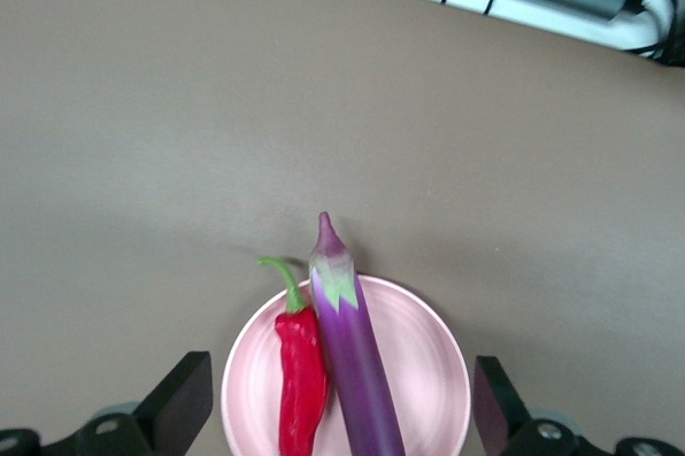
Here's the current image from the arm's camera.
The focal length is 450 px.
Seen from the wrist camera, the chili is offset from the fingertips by 0.045 metres to the left.
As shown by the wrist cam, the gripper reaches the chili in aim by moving down.
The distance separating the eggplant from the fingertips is 0.167 metres.
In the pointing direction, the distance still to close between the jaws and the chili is 0.172 metres.
